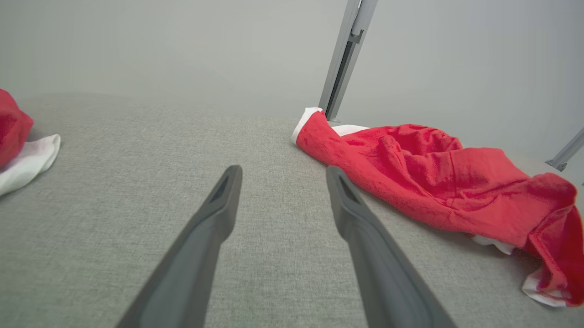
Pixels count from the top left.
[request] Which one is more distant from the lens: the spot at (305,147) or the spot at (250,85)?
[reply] The spot at (250,85)
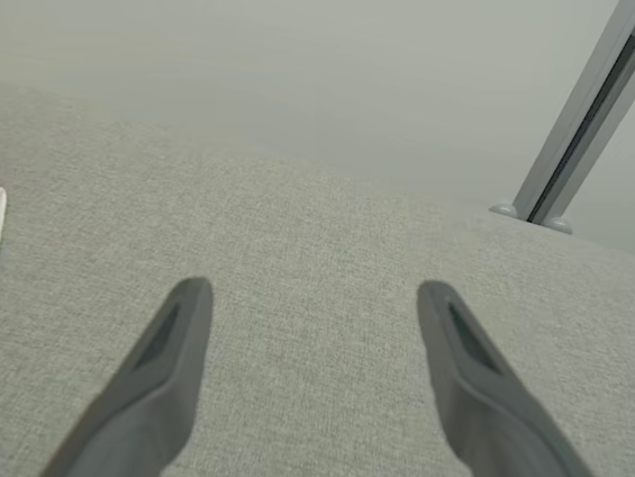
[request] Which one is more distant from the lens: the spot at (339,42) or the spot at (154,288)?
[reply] The spot at (339,42)
